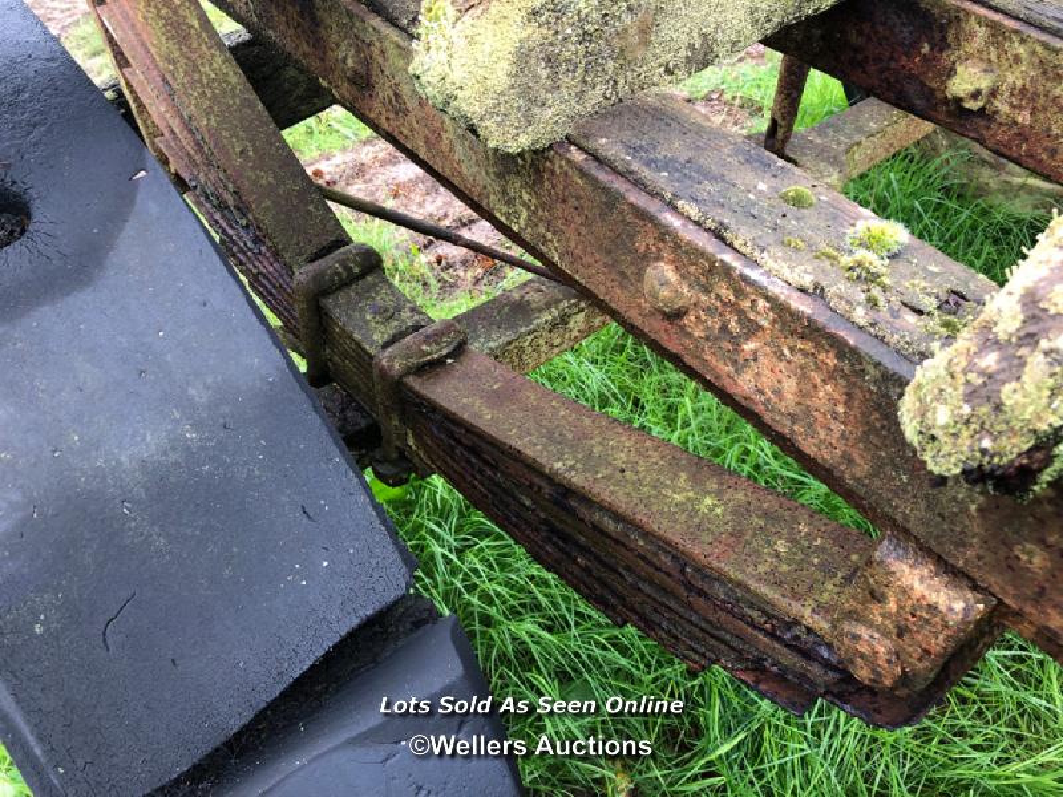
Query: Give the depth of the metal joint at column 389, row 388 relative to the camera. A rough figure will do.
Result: 112 cm
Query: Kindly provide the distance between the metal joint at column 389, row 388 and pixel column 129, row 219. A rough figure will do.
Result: 23 cm
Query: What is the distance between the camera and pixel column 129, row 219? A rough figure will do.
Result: 98 cm
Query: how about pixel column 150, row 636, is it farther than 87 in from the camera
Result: no
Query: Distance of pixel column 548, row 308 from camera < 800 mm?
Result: no
